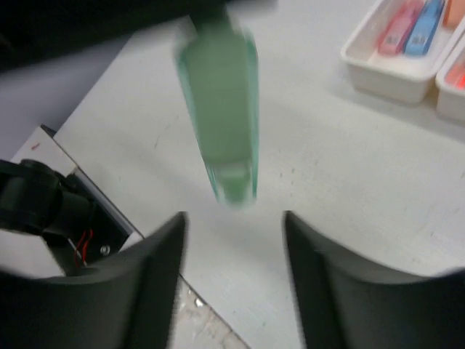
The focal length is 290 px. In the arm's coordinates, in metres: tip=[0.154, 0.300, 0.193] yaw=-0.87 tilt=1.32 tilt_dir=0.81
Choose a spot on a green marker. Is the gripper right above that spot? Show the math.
Green marker: at (216, 63)
Going straight down, the gripper lands at: (308, 260)
Offset right in the image ≈ 0.029 m (measured in the arm's xy plane; from this camera angle, the point appears left of the landing spot)
Offset up in the image ≈ 0.022 m
Image right, in the arm's axes = (cos(yaw), sin(yaw)) = (cos(-0.87), sin(-0.87)) = (0.645, -0.764)
Image up, in the arm's axes = (-sin(yaw), cos(yaw)) = (0.764, 0.645)
Move = offset right × image right + offset up × image up = 0.029 × (0.645, -0.764) + 0.022 × (0.764, 0.645) = (0.036, -0.008) m
Target = tip + move = (0.154, 0.300) + (0.036, -0.008) = (0.190, 0.292) m
Distance to move = √(0.036² + (-0.008)²) = 0.037 m
Lined up (within 0.02 m)? 0.037 ≥ 0.02, so no
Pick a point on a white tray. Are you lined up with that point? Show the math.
White tray: at (402, 78)
Going straight down, the gripper lands at: (308, 260)
Offset right in the image ≈ 0.120 m
Offset up in the image ≈ 0.156 m
Image right, in the arm's axes = (cos(yaw), sin(yaw)) = (cos(-0.87), sin(-0.87)) = (0.645, -0.764)
Image up, in the arm's axes = (-sin(yaw), cos(yaw)) = (0.764, 0.645)
Move = offset right × image right + offset up × image up = 0.120 × (0.645, -0.764) + 0.156 × (0.764, 0.645) = (0.197, 0.009) m
Target = tip + move = (0.154, 0.300) + (0.197, 0.009) = (0.351, 0.309) m
Distance to move = √(0.197² + 0.009²) = 0.197 m
Lined up (within 0.02 m)? 0.197 ≥ 0.02, so no
